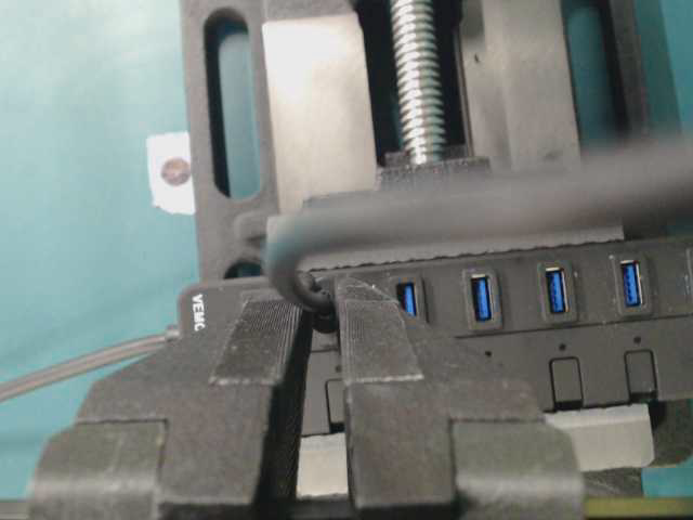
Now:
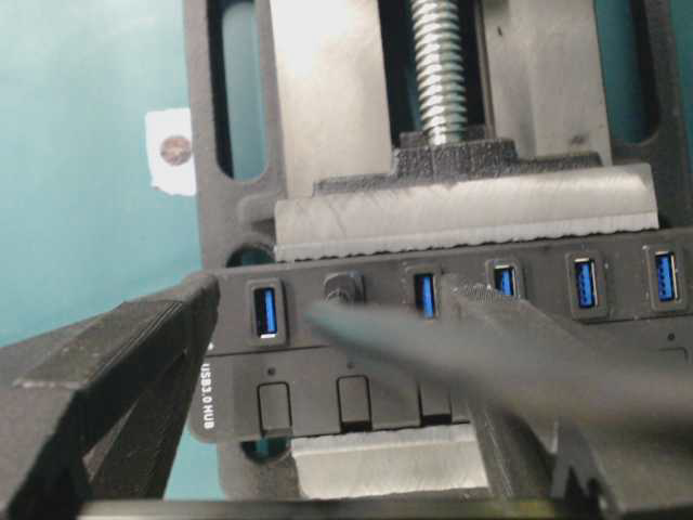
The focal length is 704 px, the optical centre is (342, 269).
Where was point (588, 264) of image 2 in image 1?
[558, 273]
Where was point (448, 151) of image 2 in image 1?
[428, 169]
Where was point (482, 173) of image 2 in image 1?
[459, 189]
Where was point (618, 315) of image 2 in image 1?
[587, 320]
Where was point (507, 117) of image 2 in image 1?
[484, 136]
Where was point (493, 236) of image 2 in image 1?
[469, 249]
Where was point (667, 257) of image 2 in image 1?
[632, 265]
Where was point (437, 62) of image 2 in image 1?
[417, 87]
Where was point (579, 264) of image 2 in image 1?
[550, 273]
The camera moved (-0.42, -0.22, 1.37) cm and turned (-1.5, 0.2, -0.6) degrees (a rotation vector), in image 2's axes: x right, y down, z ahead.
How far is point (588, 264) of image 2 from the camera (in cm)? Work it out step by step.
In image 1: (558, 273)
Lens distortion: small
Without the rotation = (558, 273) rotated by (1.5, -0.2, 0.6) degrees = (555, 257)
Disparity in x = 555 - 588 = -33 px
Pixels from centre = 555 - 342 = 213 px
Depth = (focal length * move right - pixels from centre * move ahead) / disparity = (704 * (-0.42) - 213 * 1.37) / (-33) = (-295.68 - 291.81) / (-33) = -587.49 / (-33) = 17.8 cm
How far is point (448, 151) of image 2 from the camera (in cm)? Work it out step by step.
In image 1: (428, 169)
Lens distortion: small
Without the rotation = (428, 169) rotated by (1.5, -0.2, 0.6) degrees = (427, 151)
Disparity in x = 427 - 448 = -21 px
Pixels from centre = 427 - 342 = 85 px
Depth = (focal length * move right - pixels from centre * move ahead) / disparity = (704 * (-0.42) - 85 * 1.37) / (-21) = (-295.68 - 116.45) / (-21) = -412.13 / (-21) = 19.6 cm
